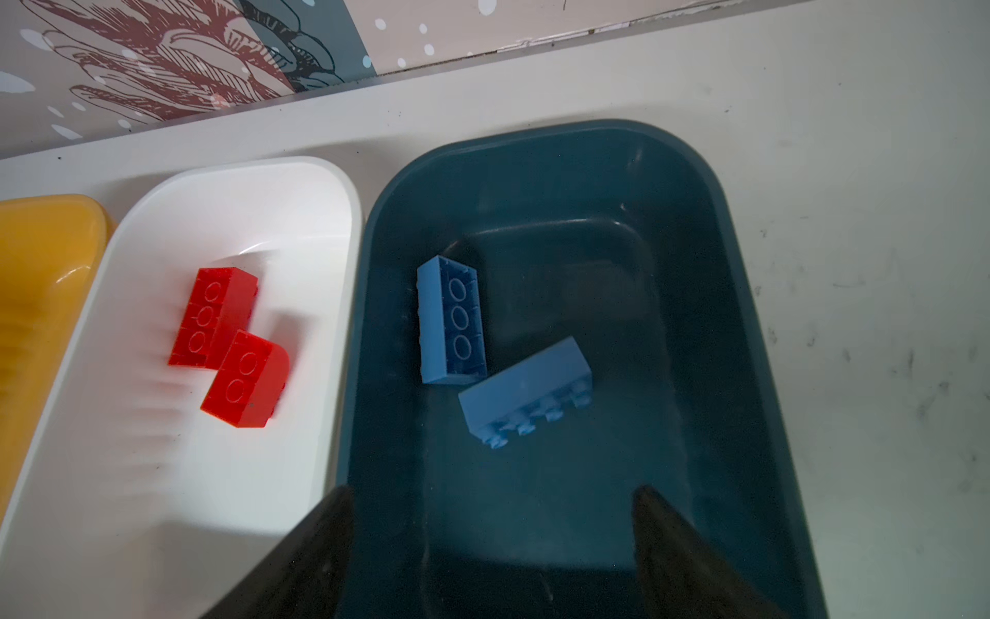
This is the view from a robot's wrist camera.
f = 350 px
Query: To remove the red lego located at (225,289) from the shot by discarding one half, right or left, which half goes?
[a] right
[b] left
Result: b
Query: If a cloth were dragged sideways across the view toward the right, which would be the final one it met, the red lego located at (225,289) or the long blue lego located at (548,381)?
[a] the long blue lego
[b] the red lego
Result: a
Query: If you cut the photo in half but wanted to keep the part of the white container located at (156,499), which half would you throw away, right or left?
[a] left
[b] right
Result: b
